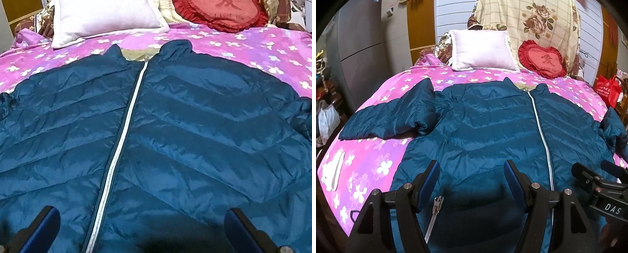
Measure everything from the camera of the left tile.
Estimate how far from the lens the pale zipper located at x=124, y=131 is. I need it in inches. About 9.9 in.
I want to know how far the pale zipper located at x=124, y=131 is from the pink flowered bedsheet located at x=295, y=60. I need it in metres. About 0.581 m.
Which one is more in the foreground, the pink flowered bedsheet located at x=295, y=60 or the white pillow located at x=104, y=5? The pink flowered bedsheet.
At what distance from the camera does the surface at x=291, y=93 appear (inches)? About 11.1 in.
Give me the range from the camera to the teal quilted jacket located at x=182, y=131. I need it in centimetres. About 23.8 cm.
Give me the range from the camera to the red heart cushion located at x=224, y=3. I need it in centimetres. About 72.4 cm.
